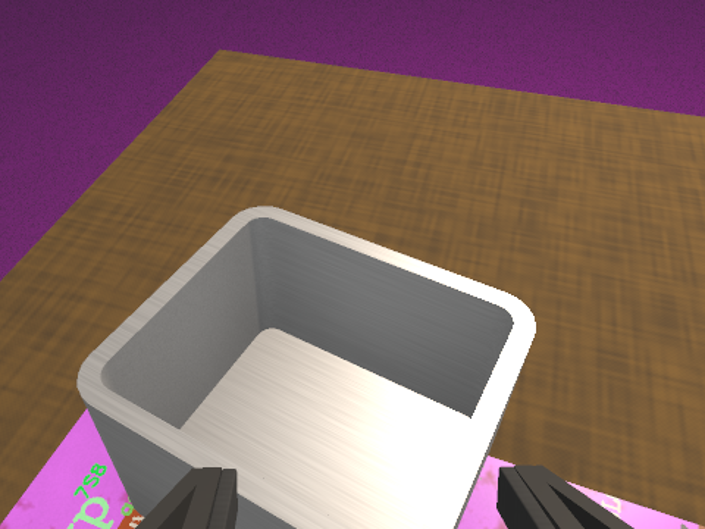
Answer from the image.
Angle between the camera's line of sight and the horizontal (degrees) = 44
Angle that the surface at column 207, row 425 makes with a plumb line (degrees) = 90
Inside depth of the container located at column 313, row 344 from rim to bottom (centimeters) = 5.6
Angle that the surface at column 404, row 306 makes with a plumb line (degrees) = 0
